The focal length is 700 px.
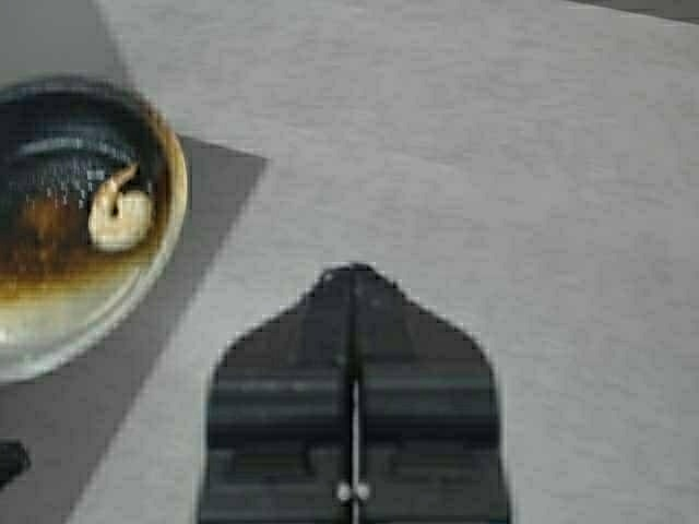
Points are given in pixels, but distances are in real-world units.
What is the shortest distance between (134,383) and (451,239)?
273 millimetres

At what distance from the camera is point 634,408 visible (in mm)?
500

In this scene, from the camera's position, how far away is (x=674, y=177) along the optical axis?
1.998 ft

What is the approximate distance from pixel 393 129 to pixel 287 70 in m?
0.128

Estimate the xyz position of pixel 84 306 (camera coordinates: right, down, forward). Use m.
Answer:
(-0.167, 0.035, 0.396)

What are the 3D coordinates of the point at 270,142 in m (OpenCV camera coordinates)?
(-0.100, -0.094, 0.641)

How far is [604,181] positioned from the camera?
0.615 m

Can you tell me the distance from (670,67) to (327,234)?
0.380 meters

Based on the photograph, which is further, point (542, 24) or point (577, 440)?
point (542, 24)

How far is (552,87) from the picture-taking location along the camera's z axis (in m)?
0.672

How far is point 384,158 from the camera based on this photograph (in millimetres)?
630

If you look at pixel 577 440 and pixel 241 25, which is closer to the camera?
pixel 577 440

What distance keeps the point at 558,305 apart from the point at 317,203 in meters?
0.217

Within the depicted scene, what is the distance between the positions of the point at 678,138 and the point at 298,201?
0.348 m

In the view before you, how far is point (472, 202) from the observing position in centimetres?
60.9

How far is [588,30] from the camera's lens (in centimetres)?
71.2

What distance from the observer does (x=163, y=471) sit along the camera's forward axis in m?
0.490

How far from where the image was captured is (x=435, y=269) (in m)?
0.569

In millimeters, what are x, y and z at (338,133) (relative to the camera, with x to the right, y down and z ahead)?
(-39, -103, 648)

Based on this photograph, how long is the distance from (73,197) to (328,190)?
0.759ft
